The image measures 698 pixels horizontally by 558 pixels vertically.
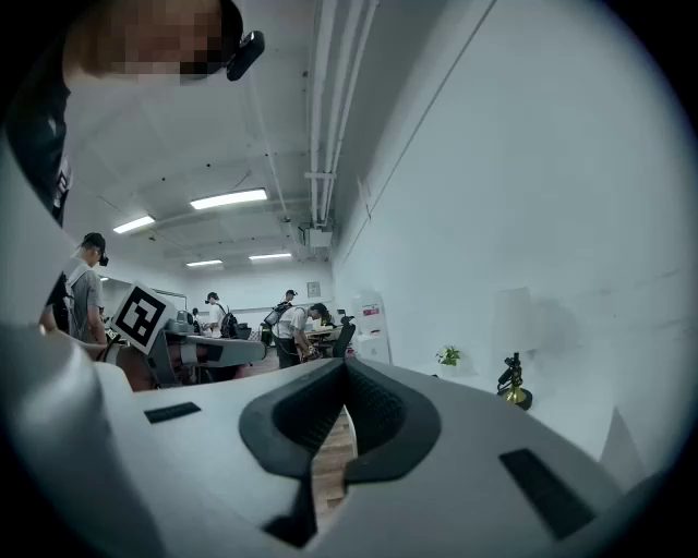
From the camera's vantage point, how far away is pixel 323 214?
2835 millimetres

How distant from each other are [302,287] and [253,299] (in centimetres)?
178.4

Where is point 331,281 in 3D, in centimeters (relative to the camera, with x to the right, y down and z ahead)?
(-56.4, 26.9, 576.9)

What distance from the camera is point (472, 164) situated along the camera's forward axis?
20.45 inches

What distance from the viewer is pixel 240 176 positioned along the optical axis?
2471mm

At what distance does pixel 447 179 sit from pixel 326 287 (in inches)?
205.53

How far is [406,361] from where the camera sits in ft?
4.088

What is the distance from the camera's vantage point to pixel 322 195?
238.1 cm

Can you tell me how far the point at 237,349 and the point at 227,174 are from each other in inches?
141.10

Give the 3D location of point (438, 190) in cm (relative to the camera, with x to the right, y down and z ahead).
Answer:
(49.9, -45.6, 76.3)

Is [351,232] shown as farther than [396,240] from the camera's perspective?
Yes

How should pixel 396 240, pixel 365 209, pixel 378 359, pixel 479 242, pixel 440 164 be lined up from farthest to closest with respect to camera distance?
pixel 365 209, pixel 378 359, pixel 396 240, pixel 440 164, pixel 479 242

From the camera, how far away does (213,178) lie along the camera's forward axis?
7.567 feet

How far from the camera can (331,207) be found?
379.6 centimetres

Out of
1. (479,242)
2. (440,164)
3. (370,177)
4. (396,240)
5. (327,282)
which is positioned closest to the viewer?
(479,242)

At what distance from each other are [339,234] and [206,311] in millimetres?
5532

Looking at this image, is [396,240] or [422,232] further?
[396,240]

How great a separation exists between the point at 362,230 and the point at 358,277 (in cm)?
77.9

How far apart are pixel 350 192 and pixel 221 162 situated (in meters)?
2.335

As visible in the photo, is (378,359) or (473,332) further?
(378,359)

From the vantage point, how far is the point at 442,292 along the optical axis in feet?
2.729

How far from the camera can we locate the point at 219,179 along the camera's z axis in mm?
2384

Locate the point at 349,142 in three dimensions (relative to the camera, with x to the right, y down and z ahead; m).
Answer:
(0.042, -2.051, 2.139)
